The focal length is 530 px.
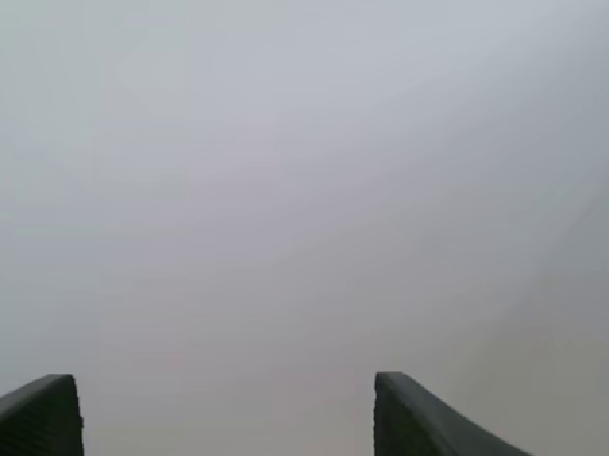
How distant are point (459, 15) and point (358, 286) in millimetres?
316

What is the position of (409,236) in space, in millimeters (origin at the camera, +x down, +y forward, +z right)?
(10, 573, 113)

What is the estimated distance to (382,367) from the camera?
567 millimetres

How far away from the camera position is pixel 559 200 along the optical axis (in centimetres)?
58.7

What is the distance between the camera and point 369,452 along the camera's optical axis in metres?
0.562

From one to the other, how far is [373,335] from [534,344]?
0.179m

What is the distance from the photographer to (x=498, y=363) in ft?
1.891

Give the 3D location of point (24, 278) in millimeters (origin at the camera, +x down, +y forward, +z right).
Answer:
(53, 536, -294)

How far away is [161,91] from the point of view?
0.572 metres

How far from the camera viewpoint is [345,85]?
22.81 inches

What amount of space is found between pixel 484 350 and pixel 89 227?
0.447 meters

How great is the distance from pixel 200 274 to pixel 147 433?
181 mm

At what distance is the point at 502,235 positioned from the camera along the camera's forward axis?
581 mm

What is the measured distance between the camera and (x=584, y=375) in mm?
583

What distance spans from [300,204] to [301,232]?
30mm

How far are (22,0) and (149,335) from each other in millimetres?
388

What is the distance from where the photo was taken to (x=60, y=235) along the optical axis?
54.5cm

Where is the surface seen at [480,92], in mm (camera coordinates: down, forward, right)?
(-147, 588, 190)
